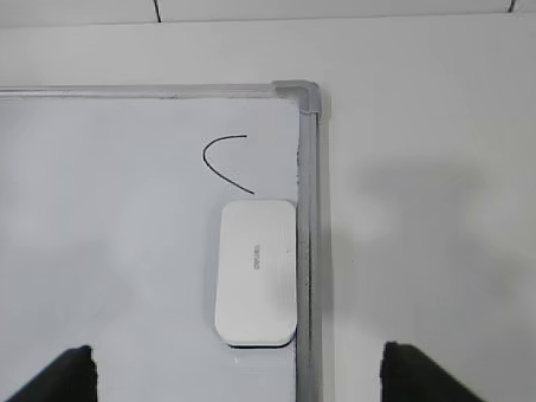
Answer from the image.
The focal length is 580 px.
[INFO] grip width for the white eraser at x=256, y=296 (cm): 6.1
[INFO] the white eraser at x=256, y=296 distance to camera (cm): 43.9
